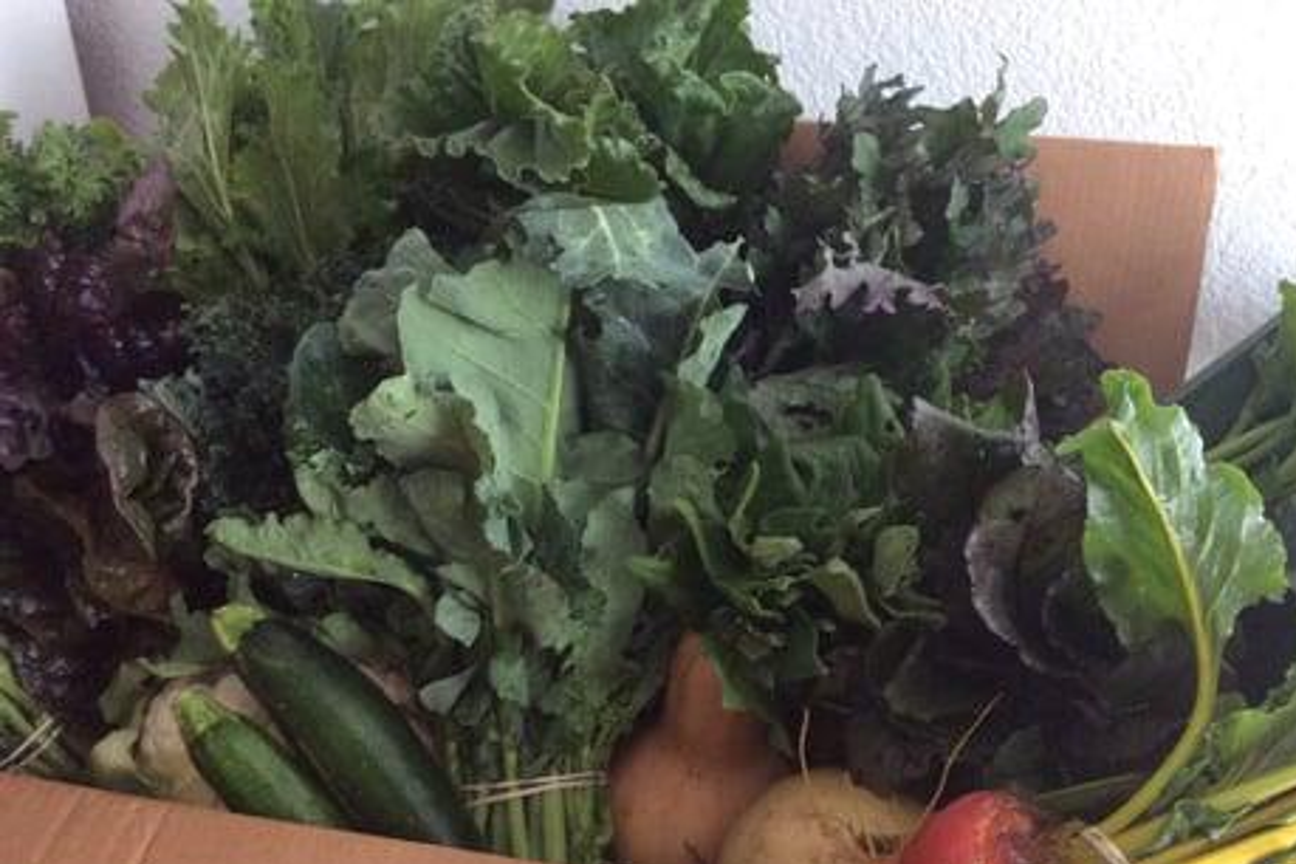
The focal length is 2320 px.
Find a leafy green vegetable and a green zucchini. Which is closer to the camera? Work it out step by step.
Leafy green vegetable: at (1173, 549), depth ≈ 98.0 cm
Green zucchini: at (354, 738), depth ≈ 113.1 cm
Compare the depths: 98.0 < 113.1
Answer: leafy green vegetable
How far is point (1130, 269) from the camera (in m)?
1.36
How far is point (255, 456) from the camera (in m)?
1.20
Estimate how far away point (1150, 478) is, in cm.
96.6
